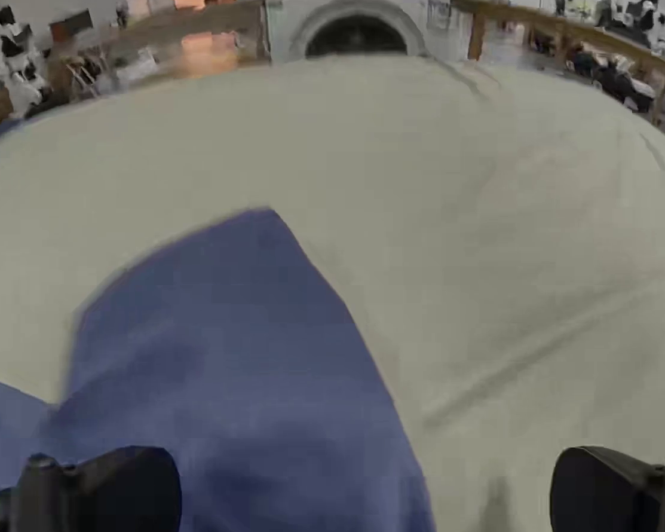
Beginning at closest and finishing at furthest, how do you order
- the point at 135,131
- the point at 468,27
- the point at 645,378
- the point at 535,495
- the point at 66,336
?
the point at 535,495 → the point at 645,378 → the point at 66,336 → the point at 135,131 → the point at 468,27

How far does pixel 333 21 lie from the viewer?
0.932m

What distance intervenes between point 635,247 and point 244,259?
301 mm

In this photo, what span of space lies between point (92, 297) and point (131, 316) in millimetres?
48

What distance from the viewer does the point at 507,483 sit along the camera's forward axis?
10.8 cm

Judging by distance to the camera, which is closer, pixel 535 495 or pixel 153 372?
pixel 535 495

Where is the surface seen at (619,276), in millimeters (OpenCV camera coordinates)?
(203, 4, 183)

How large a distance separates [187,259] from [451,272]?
0.545 feet

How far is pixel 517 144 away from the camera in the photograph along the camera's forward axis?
0.320 meters

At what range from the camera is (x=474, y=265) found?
196 millimetres

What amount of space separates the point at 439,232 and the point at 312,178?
11.5cm

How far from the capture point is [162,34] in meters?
1.012

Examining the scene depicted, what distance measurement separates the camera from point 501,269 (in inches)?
7.56

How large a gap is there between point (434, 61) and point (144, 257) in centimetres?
66.5

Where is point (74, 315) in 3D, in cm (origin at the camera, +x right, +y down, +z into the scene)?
(-17.2, 2.9, 18.3)

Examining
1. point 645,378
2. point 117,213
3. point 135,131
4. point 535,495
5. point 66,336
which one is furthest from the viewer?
point 135,131

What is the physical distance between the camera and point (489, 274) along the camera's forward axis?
0.621 feet

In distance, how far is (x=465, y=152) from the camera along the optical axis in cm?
30.2

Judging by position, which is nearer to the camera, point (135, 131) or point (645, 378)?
point (645, 378)

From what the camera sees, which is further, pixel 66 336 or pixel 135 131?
pixel 135 131

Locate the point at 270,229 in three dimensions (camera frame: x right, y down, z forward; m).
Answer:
(-0.042, -0.025, 0.228)

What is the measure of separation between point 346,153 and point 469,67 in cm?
49.4

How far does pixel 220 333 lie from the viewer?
16.6cm
